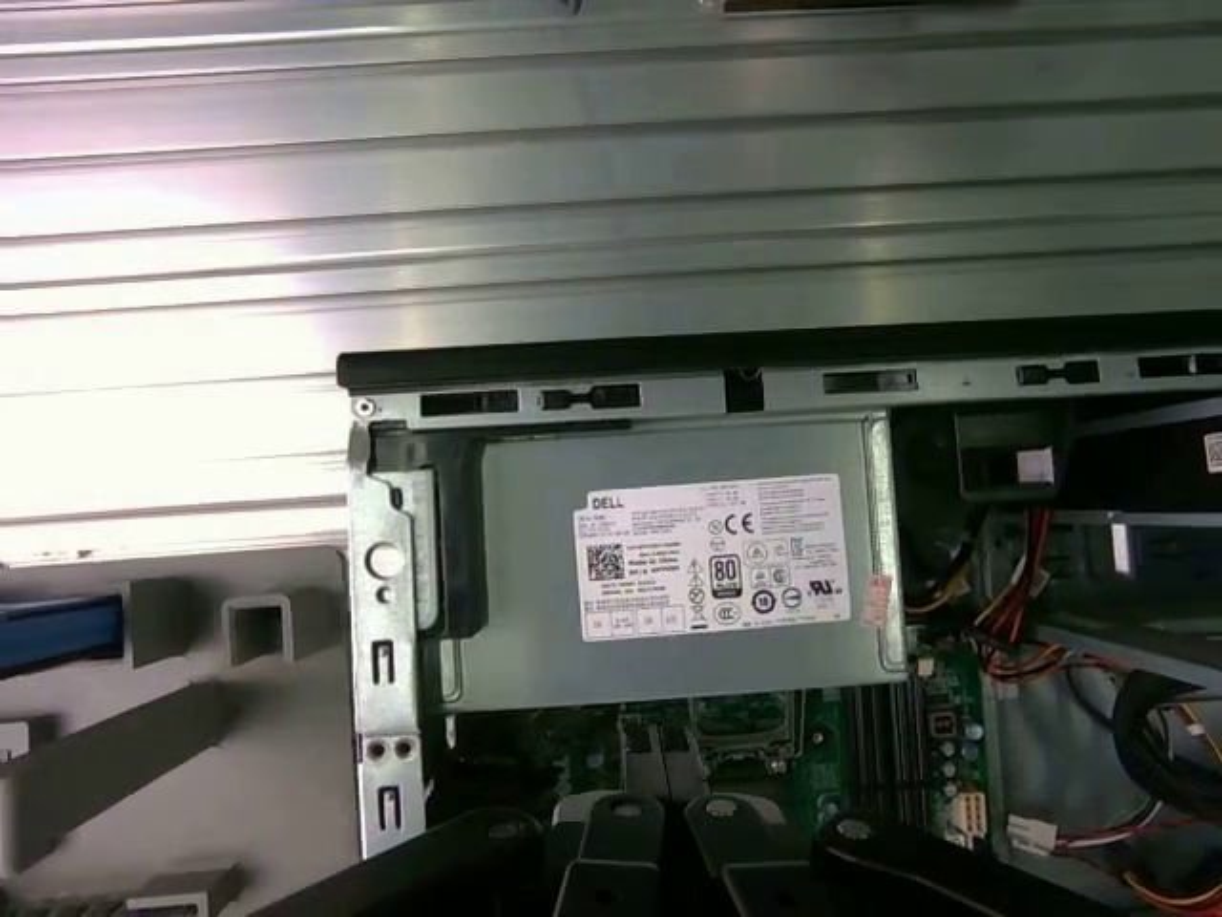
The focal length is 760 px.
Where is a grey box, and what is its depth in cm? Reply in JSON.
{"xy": [686, 574], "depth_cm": 21.7}
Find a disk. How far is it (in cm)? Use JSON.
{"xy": [56, 633], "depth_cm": 28.9}
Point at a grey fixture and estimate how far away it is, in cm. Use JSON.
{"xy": [172, 725], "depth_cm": 32.0}
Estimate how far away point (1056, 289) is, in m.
0.387
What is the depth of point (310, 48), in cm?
38.5
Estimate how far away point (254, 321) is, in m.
0.376
